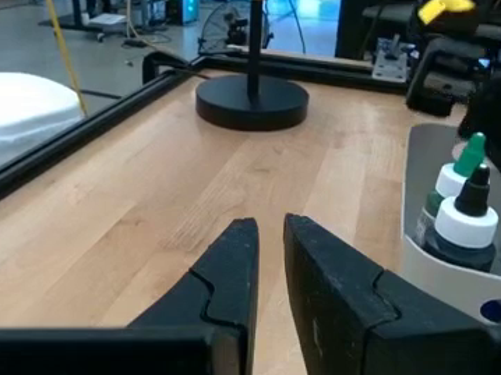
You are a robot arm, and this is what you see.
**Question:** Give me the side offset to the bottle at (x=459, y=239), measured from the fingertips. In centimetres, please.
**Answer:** Right: 11.0 cm

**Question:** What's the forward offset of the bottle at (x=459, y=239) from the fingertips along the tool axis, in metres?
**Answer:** About 0.105 m

